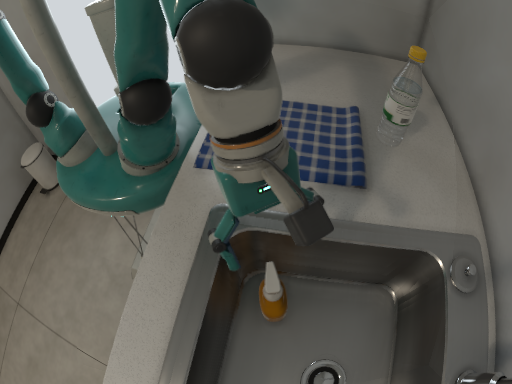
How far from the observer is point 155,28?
0.317 metres

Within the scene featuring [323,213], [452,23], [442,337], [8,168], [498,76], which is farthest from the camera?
[8,168]

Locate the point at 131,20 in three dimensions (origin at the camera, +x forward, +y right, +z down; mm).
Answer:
(286, -184, -253)

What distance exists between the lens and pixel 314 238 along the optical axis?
0.156m

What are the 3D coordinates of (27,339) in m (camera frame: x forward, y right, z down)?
(1.003, -1.521, 0.982)

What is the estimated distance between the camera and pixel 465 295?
11.61 inches

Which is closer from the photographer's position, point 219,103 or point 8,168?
point 219,103

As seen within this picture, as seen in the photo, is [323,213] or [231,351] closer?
[323,213]

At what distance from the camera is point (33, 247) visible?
1.401 metres

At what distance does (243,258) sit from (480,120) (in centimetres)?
58.4

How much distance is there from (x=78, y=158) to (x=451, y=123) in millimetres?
1012

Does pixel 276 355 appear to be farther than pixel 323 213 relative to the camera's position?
Yes

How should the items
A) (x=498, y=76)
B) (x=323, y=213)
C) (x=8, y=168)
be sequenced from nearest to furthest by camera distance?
(x=323, y=213) → (x=498, y=76) → (x=8, y=168)

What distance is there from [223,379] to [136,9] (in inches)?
25.65

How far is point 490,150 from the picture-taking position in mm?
353

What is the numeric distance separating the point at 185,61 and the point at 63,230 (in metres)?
1.927

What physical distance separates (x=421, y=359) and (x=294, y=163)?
404 mm

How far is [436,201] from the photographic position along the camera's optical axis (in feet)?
1.320

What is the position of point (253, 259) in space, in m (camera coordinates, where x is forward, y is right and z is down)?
(0.490, -0.005, 0.132)

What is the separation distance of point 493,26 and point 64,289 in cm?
218.0

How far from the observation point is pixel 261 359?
0.425 metres

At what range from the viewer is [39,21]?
0.282 m

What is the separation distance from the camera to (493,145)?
34.2cm
